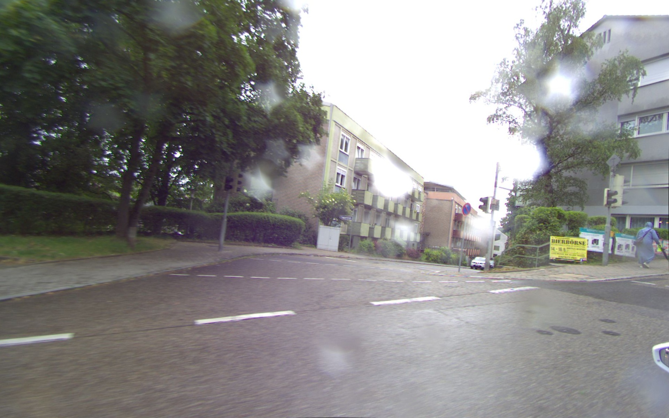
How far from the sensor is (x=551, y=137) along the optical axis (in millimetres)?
19407

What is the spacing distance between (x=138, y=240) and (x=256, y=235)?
7.13 meters

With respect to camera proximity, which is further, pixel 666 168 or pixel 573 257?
pixel 666 168

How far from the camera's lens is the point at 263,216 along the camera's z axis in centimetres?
1804

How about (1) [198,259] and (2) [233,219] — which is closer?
(1) [198,259]

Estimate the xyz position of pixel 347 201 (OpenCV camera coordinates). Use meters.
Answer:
(0.78, -0.71, 24.43)

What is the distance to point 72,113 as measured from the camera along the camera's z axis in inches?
713

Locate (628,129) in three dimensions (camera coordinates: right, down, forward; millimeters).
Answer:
(15342, -4141, 18037)

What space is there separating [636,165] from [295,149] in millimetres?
19634

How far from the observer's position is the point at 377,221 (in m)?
37.7

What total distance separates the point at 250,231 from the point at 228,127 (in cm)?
877

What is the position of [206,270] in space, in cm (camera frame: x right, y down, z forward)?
(-353, 154, 928)

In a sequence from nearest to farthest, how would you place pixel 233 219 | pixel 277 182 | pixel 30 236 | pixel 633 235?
pixel 30 236
pixel 633 235
pixel 233 219
pixel 277 182

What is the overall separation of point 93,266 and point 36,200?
5250 millimetres

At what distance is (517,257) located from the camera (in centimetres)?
1448

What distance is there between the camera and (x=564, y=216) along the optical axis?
15215mm

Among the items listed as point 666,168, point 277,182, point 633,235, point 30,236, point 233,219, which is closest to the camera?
point 30,236

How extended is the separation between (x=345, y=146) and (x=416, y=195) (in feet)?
63.6

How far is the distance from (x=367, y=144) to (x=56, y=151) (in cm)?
2372

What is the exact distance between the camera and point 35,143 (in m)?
16.7

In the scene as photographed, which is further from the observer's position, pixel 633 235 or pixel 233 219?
pixel 233 219

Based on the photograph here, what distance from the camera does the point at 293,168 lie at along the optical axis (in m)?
27.9

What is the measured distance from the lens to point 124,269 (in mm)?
8354
